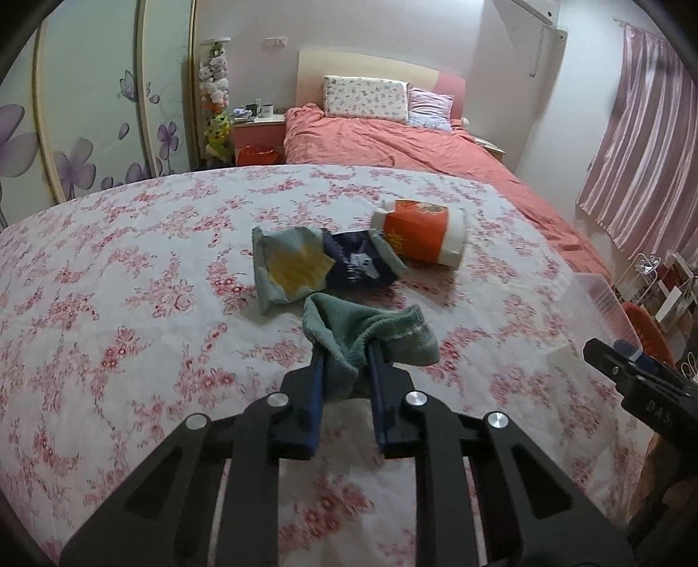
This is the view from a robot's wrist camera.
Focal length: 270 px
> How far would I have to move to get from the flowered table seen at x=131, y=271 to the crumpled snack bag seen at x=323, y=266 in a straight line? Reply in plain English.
They're about 17.7 centimetres apart.
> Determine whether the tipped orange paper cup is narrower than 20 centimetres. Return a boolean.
True
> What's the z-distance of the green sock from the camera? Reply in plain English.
11.4 centimetres from the camera.
